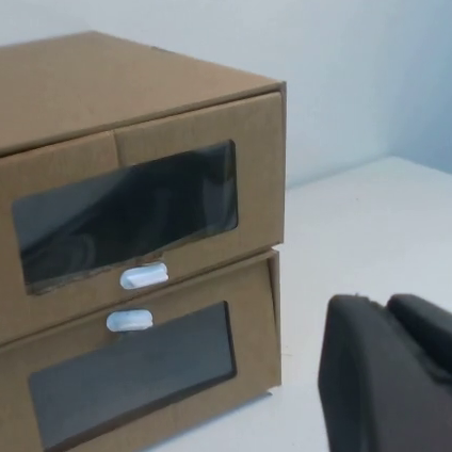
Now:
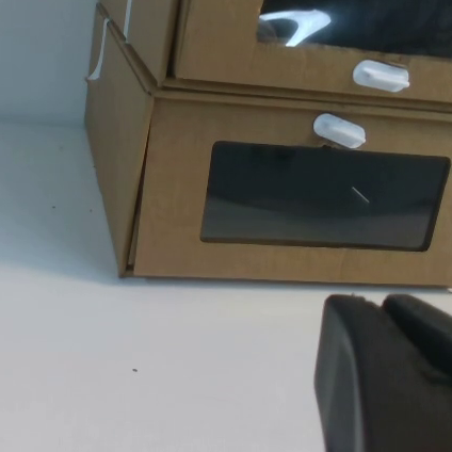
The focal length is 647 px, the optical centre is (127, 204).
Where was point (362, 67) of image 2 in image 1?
[125, 277]
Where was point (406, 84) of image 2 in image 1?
[165, 274]
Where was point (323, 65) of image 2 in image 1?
[93, 289]
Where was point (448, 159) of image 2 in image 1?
[224, 301]
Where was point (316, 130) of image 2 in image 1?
[110, 328]
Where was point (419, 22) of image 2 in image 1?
[158, 225]
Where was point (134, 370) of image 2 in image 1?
out of view
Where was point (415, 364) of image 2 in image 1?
on the gripper
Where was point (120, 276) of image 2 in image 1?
out of view
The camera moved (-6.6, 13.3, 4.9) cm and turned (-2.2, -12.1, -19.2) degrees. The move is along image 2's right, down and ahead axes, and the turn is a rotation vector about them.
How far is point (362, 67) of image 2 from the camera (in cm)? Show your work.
Match in image 1: (125, 277)
Lens distortion: small
Without the rotation = (125, 277) rotated by (2.2, 12.1, 19.2) degrees = (240, 272)
Disparity in y = 272 - 67 = 205 px
Pixels from centre = 272 - 204 = 68 px
Depth = (focal length * move down - pixels from centre * move ahead) / disparity = (647 * 13.3 - 68 * 4.9) / 205 = (8605.1 - 333.2) / 205 = 8271.9 / 205 = 40.4 cm
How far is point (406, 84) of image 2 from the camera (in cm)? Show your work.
Match in image 1: (165, 274)
Lens distortion: small
Without the rotation = (165, 274) rotated by (2.2, 12.1, 19.2) degrees = (281, 283)
Disparity in y = 283 - 84 = 199 px
Pixels from centre = 283 - 204 = 79 px
Depth = (focal length * move down - pixels from centre * move ahead) / disparity = (647 * 13.3 - 79 * 4.9) / 199 = (8605.1 - 387.1) / 199 = 8218 / 199 = 41.3 cm
